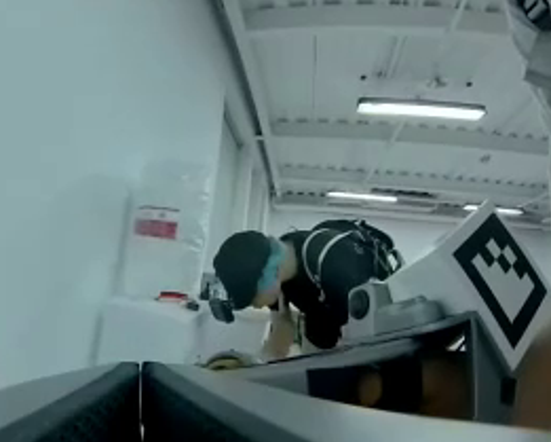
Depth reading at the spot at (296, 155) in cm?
350.0cm
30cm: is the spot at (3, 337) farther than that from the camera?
Yes
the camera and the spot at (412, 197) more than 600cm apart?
No
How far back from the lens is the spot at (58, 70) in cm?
60.0cm
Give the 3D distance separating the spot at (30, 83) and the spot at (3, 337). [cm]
60.9cm
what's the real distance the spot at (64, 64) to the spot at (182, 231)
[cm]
59.7cm
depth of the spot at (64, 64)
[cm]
61.7cm
